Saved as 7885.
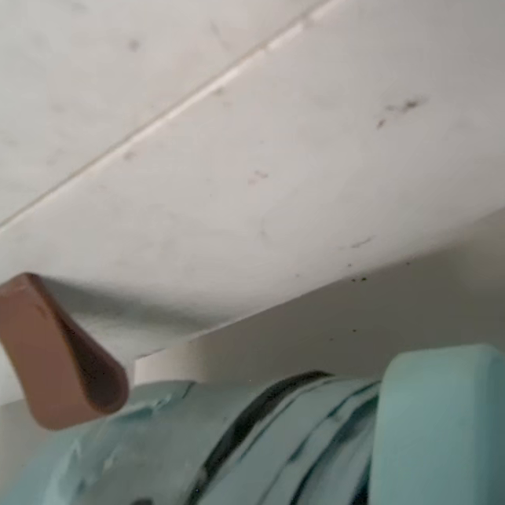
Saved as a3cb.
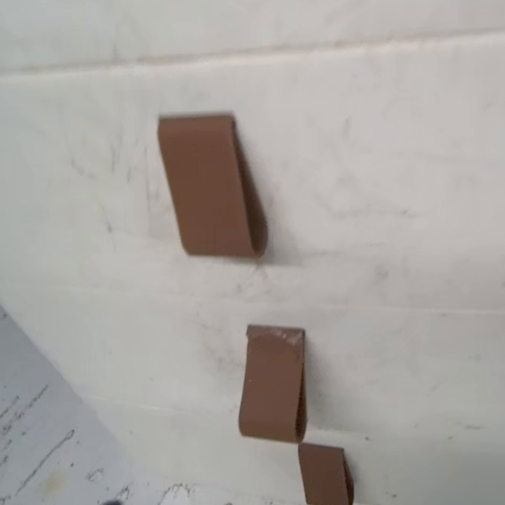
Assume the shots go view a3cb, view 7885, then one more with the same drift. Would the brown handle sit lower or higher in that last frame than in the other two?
lower
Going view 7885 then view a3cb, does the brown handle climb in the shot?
yes
